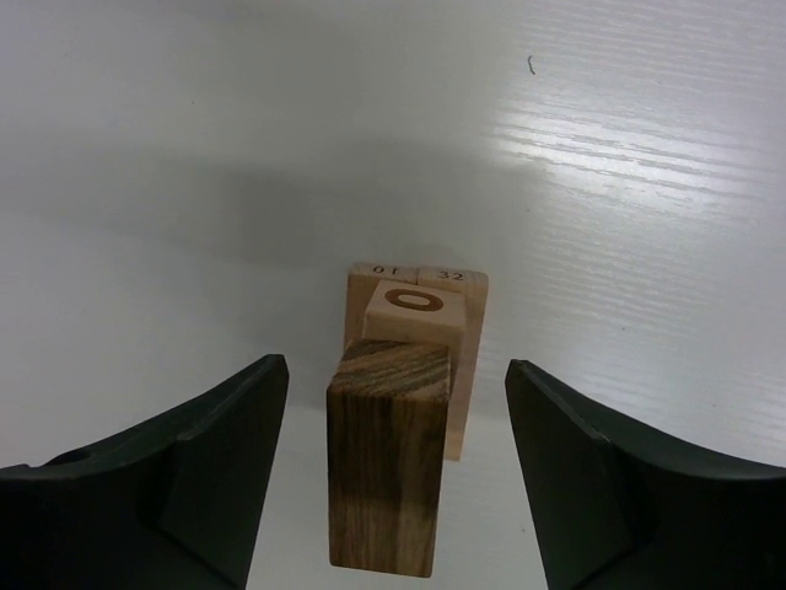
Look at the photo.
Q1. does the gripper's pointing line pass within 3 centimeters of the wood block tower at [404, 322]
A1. yes

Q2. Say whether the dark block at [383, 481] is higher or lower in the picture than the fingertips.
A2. The dark block at [383, 481] is lower in the picture.

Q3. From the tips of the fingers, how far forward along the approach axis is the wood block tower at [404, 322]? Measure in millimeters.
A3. 6 millimeters.

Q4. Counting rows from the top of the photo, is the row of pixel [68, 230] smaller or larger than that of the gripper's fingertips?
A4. The row number is smaller for pixel [68, 230].

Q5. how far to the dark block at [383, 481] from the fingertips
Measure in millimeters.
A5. Around 35 millimeters to the dark block at [383, 481].

